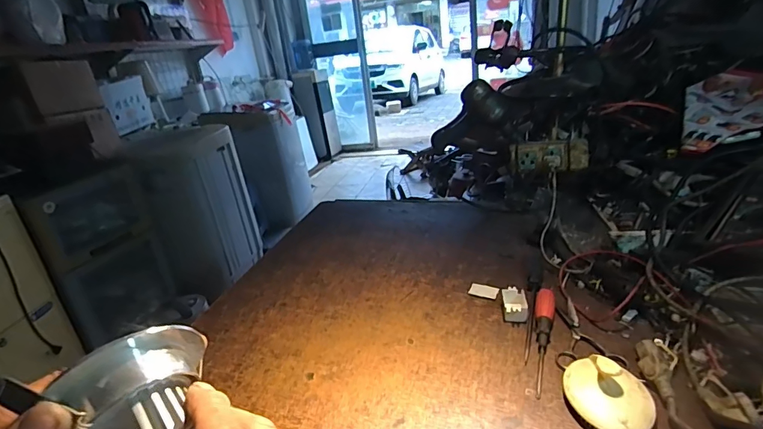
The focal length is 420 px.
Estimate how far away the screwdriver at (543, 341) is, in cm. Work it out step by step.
Opposite edges: (546, 288), (539, 398)
Actual span parallel to the image plane ≈ 13.1 cm
Span in the image = √((546 - 539)² + (398 - 288)²) = 110 px
Distance = focal length × actual span / span in the image = 420 × 13.1 / 110 = 50.0 cm
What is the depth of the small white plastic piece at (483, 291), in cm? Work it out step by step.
Opposite edges: (469, 288), (497, 294)
Actual span parallel to the image plane ≈ 4.2 cm
Span in the image = √((497 - 469)² + (294 - 288)²) = 29 px
Distance = focal length × actual span / span in the image = 420 × 4.2 / 29 = 60.8 cm
